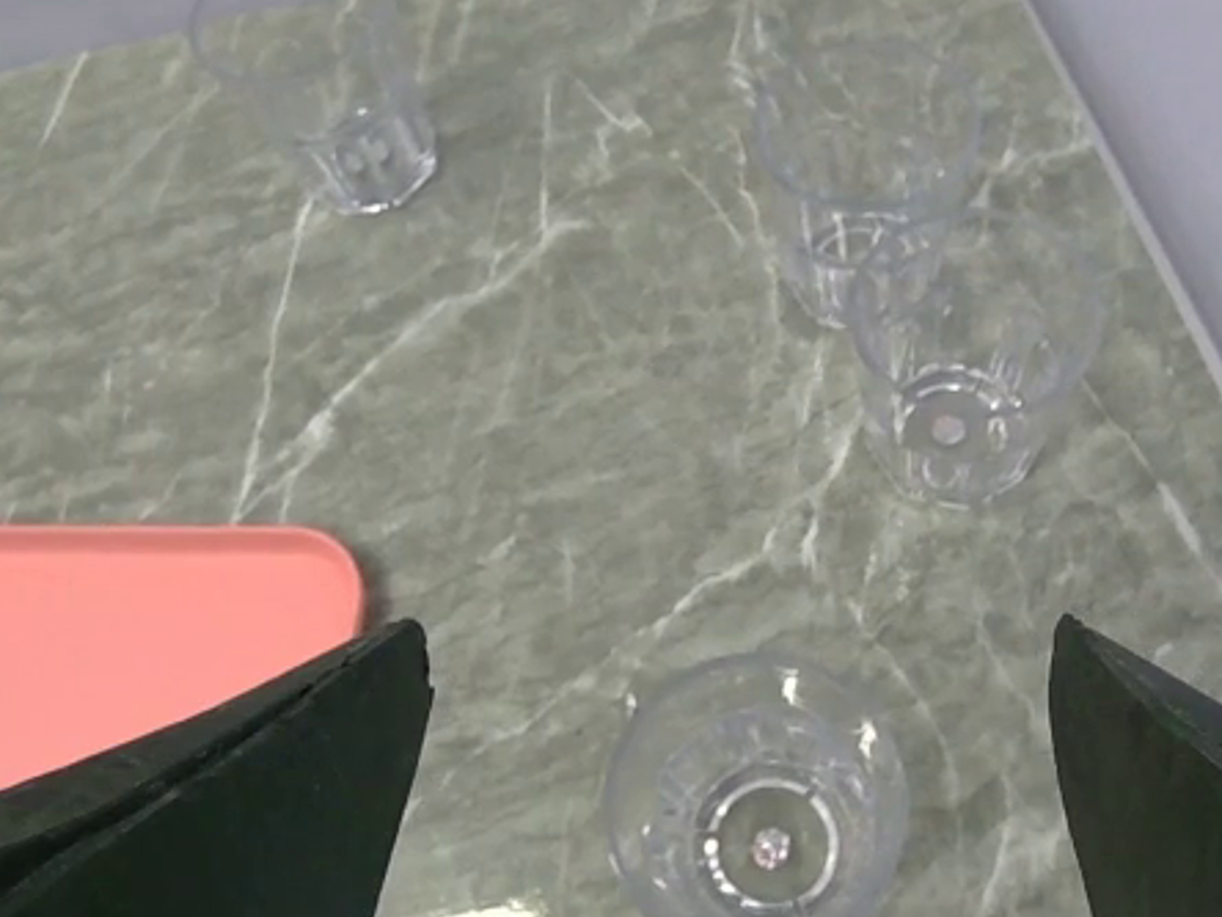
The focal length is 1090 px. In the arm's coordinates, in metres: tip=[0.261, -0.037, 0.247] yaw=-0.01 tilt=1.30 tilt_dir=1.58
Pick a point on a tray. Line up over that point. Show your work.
Tray: pixel (28, 648)
Spot straight below the gripper: (817, 866)
Error right in the image ~ -0.310 m
Error up in the image ~ 0.083 m
Image right, in the arm's axes = (cos(yaw), sin(yaw)) = (cos(-0.01), sin(-0.01)) = (1.000, -0.010)
Image up, in the arm's axes = (-sin(yaw), cos(yaw)) = (0.010, 1.000)
Move = error right * image right + error up * image up = -0.310 * (1.000, -0.010) + 0.083 * (0.010, 1.000) = (-0.309, 0.086) m
New position = tip + move = (0.261, -0.037) + (-0.309, 0.086) = (-0.048, 0.049) m
Length of the move = sqrt((-0.309)**2 + 0.086**2) = 0.321 m
Lined up already (within 0.02 m)? 0.321 >= 0.02, so no
